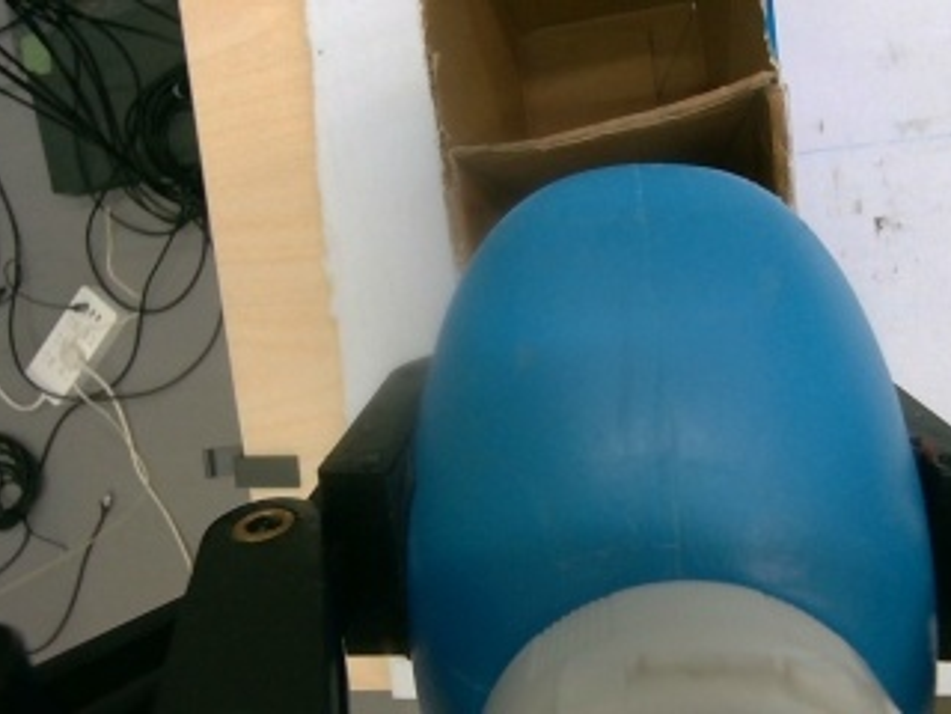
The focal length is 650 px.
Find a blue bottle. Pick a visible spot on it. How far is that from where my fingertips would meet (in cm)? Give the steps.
Where the fingertips would meet: at (627, 395), depth ≈ 11.2 cm
Blue bottle: at (658, 432), depth ≈ 6.9 cm
Ahead = object depth - fingertip depth = 6.9 - 11.2 = -4.3 cm
Right of the fingertips ≈ -0.1 cm
Down from the fingertips ≈ 0.1 cm
Straight-line distance = √(ahead² + right² + down²) = √((-4.3)² + (-0.1)² + 0.1²) = 4.3 cm
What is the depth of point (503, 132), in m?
0.28
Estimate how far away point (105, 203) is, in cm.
105.5
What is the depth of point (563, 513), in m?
0.07
